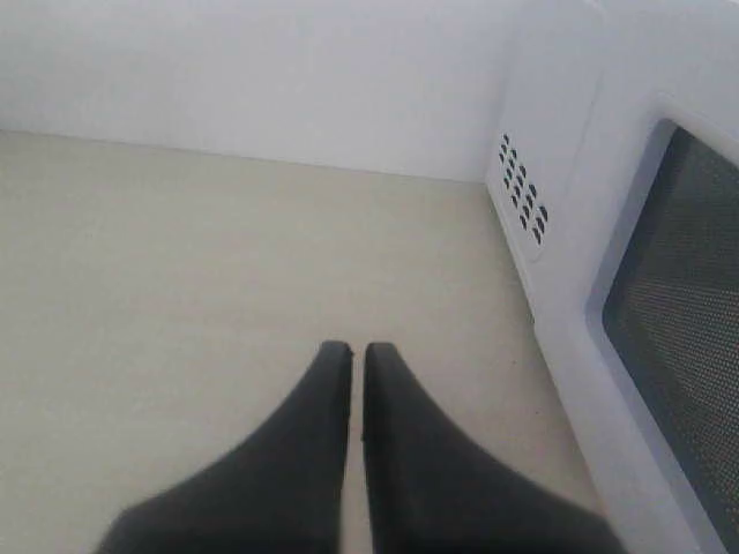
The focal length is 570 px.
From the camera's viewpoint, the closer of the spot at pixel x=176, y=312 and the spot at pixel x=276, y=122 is the spot at pixel x=176, y=312.
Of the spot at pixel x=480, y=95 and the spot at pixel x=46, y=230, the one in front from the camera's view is the spot at pixel x=46, y=230.
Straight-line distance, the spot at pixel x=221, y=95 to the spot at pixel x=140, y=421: 40.1 cm.
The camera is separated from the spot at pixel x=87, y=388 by 35.9 cm.
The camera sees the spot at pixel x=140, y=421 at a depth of 34.1 cm.
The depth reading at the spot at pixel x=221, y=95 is 63.2 cm.
